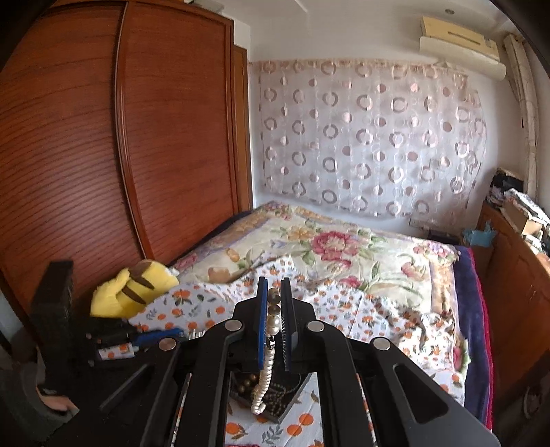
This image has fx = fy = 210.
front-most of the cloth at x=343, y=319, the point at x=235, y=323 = point at x=235, y=323
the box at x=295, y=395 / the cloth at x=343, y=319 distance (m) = 0.52
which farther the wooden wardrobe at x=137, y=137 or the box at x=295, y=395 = wooden wardrobe
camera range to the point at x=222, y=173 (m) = 1.25
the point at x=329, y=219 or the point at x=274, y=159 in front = point at x=329, y=219
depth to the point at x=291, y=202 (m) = 2.32
